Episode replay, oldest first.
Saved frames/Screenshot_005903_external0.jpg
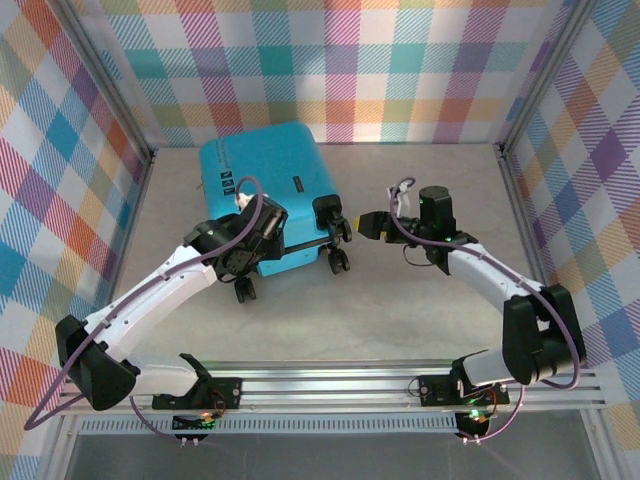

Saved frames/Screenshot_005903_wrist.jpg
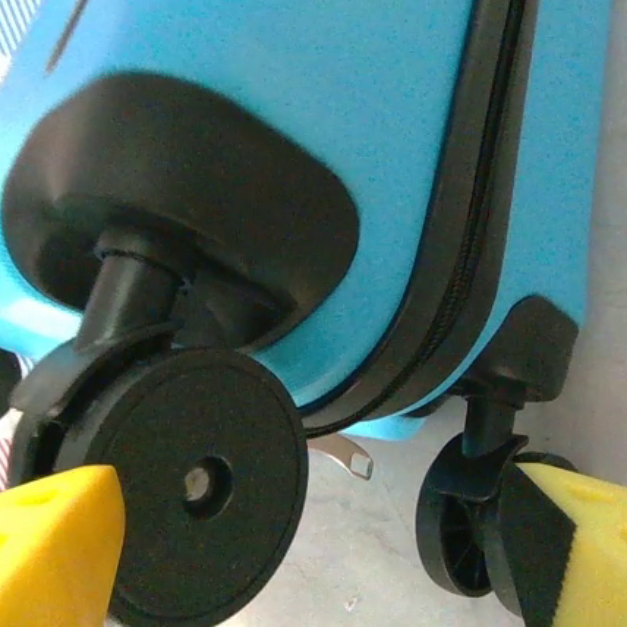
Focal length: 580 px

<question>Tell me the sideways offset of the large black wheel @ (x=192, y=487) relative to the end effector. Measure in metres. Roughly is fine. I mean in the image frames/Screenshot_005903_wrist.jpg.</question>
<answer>left 0.02 m</answer>
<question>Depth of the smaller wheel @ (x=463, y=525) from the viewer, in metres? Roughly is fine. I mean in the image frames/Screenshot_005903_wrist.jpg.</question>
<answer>0.20 m</answer>
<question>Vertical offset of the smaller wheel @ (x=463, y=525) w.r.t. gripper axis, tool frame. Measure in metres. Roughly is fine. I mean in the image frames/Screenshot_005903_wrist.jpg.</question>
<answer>down 0.10 m</answer>
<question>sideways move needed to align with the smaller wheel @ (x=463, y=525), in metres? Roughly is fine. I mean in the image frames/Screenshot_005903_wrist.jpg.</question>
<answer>right 0.06 m</answer>
